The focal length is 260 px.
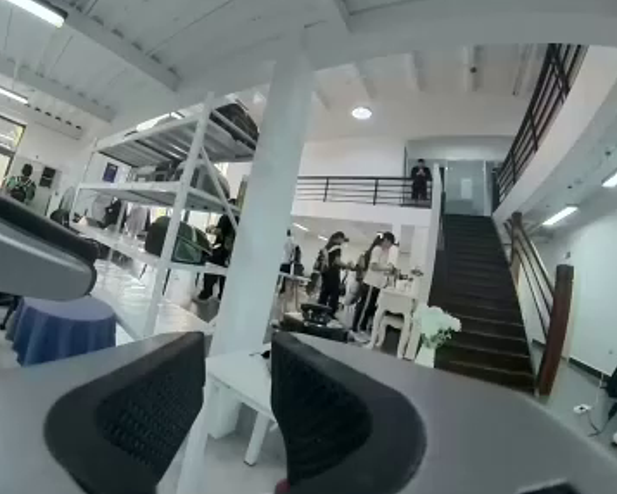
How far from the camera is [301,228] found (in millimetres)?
8062

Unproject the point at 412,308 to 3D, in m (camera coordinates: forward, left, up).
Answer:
(3.168, -1.235, -0.733)

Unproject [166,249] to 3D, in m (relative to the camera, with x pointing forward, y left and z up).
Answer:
(1.184, 0.701, -0.029)

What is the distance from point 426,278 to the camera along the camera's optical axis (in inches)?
116.73

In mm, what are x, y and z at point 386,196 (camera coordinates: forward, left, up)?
(7416, -2217, 1384)

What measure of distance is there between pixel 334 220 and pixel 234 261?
6.35 m

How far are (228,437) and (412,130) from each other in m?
7.95

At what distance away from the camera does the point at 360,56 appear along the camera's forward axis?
1.58 metres

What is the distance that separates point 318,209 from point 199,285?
469.5 cm

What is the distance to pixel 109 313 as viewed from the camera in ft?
3.82

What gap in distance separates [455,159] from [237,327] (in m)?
7.49

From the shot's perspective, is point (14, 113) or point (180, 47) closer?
point (180, 47)

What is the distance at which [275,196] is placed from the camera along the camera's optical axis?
1.59 metres

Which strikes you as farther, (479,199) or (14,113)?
(479,199)

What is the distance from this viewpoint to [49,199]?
3.43 meters

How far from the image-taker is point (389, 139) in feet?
24.24

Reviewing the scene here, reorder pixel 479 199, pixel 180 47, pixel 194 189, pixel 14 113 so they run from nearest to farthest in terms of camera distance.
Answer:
pixel 194 189 → pixel 180 47 → pixel 14 113 → pixel 479 199

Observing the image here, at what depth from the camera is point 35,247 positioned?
83 mm

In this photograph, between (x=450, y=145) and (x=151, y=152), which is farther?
(x=450, y=145)

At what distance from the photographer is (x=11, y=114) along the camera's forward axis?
7.943ft

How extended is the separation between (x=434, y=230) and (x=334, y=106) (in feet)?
21.16

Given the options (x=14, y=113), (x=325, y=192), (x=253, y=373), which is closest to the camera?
(x=253, y=373)

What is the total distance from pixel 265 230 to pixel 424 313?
0.98 m
